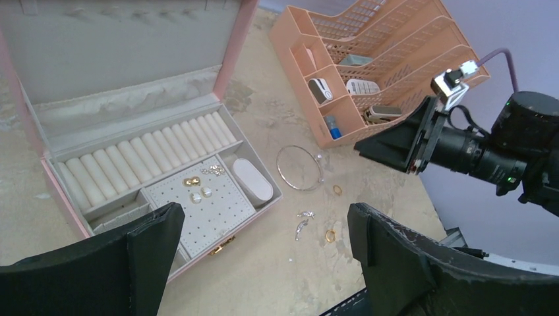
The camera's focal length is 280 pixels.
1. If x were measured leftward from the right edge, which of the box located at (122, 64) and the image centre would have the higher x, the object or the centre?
the object
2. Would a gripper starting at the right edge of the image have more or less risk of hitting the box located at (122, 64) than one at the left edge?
less
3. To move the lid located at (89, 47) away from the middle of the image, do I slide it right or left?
left
